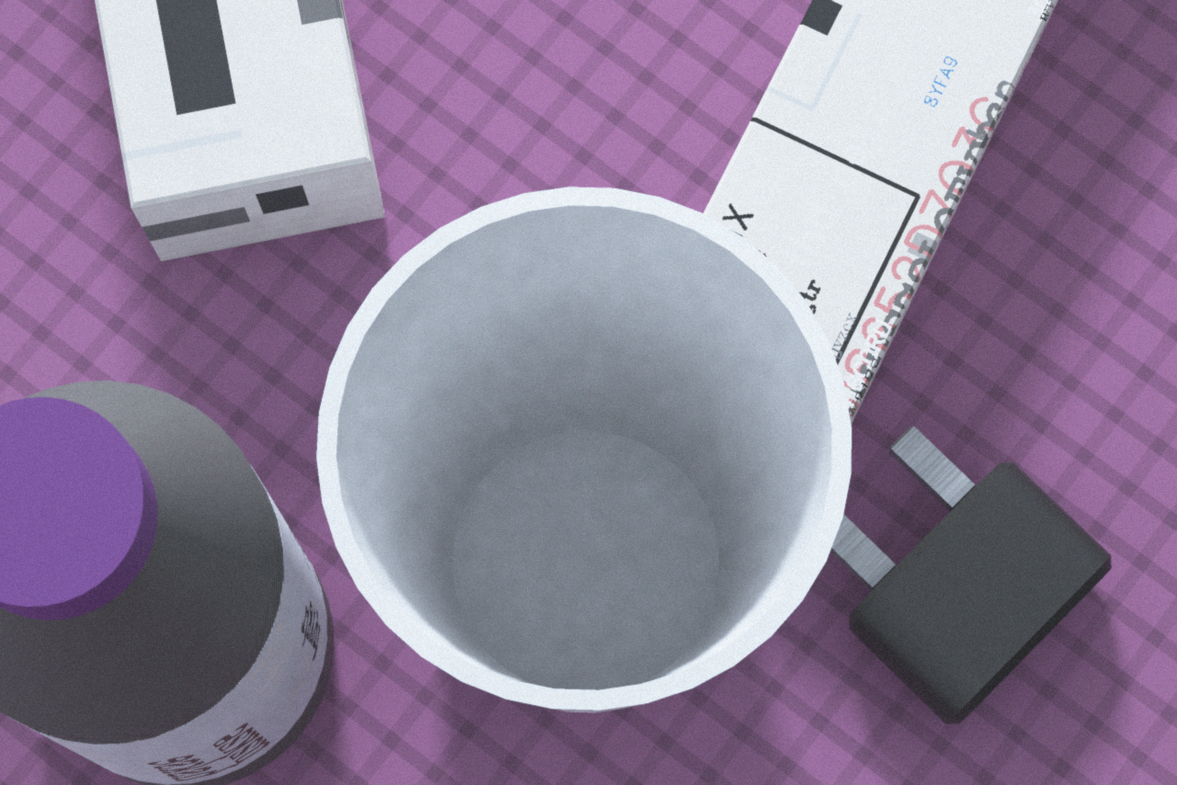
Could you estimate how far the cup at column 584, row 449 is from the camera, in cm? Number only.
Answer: 52.7
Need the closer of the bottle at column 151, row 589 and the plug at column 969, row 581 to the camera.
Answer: bottle
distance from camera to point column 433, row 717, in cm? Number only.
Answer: 51.9
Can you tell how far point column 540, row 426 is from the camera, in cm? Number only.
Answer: 52.0
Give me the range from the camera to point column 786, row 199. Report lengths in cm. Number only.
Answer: 50.6
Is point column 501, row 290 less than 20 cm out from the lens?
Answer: No.
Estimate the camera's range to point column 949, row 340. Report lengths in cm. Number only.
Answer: 53.6
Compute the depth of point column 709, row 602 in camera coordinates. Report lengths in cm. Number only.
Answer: 52.0
